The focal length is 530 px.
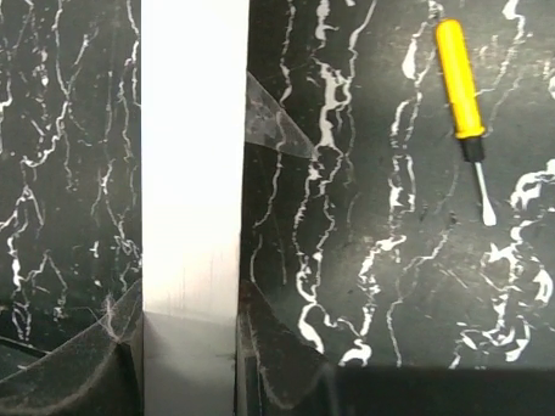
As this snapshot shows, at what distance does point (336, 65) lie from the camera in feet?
1.35

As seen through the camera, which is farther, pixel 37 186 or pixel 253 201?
pixel 37 186

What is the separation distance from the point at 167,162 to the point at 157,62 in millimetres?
20

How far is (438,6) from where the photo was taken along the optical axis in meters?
0.39

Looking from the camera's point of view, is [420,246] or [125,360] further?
[420,246]

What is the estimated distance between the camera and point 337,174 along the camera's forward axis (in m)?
0.43

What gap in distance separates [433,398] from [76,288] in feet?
1.73

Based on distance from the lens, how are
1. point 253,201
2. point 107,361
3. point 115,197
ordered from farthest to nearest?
point 115,197
point 253,201
point 107,361

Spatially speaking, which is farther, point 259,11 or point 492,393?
point 259,11

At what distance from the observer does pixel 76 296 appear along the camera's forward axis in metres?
0.51

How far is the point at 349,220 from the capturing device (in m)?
0.43

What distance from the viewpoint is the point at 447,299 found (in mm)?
431

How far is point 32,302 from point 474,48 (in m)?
0.47

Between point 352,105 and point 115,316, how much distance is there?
1.101 ft

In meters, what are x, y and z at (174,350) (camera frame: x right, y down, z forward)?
(-0.024, 0.033, 0.118)

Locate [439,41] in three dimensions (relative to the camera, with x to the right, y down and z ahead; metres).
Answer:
(0.112, -0.115, 0.385)

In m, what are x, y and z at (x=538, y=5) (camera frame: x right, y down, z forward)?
(0.173, -0.135, 0.376)

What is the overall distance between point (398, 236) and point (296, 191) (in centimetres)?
8.9

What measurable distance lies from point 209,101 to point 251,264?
0.36 metres

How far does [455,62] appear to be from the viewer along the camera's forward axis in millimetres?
382

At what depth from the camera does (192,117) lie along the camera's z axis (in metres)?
0.10

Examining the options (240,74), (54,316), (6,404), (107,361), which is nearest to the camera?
(6,404)

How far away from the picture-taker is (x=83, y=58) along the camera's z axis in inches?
17.92
